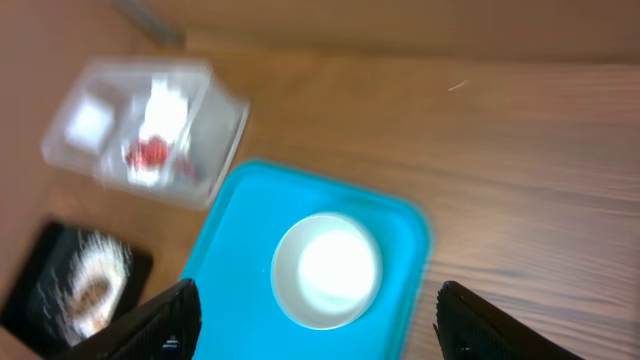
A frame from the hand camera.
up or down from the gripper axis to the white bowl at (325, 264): Down
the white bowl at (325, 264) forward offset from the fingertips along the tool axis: 235 mm
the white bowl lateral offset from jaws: Right by 8 mm
